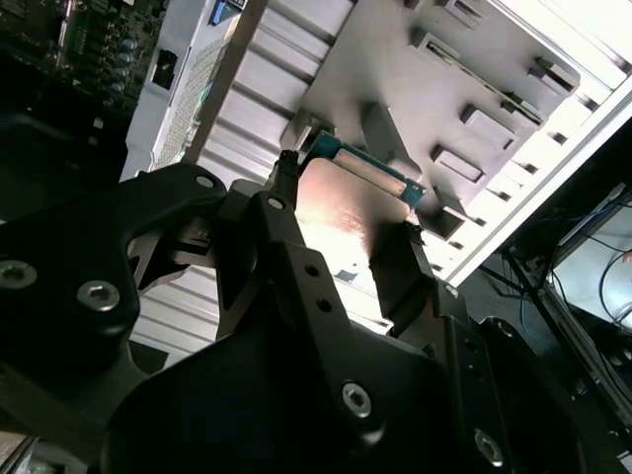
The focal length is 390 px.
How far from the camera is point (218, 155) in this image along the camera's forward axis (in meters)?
0.418

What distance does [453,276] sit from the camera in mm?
510

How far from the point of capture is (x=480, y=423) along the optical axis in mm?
72

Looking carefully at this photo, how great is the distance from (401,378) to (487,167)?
38.6 cm

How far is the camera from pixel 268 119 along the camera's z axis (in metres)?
0.395

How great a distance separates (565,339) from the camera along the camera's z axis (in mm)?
1054

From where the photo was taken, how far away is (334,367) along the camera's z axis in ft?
0.215

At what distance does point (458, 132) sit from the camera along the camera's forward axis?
0.394 metres

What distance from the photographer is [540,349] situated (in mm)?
1830

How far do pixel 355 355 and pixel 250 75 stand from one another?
1.160 ft

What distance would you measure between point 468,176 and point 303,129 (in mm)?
183

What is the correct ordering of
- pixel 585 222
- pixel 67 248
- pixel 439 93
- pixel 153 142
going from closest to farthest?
pixel 67 248, pixel 153 142, pixel 439 93, pixel 585 222

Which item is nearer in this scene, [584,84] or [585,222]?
[584,84]

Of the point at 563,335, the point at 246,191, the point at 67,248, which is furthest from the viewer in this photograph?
the point at 563,335

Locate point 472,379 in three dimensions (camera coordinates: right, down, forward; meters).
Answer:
(0.033, 0.030, 0.082)

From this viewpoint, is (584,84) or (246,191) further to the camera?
(584,84)

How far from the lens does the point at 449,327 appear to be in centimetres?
9.7

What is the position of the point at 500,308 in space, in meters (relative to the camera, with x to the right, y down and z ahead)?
(0.816, 0.323, 1.712)

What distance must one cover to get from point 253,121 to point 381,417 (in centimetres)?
37.2

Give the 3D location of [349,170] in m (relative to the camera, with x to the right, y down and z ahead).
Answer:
(0.012, -0.022, 0.135)

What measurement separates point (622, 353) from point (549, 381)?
2213 millimetres

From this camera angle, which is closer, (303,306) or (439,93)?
(303,306)

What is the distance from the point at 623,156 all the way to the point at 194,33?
1.327 meters
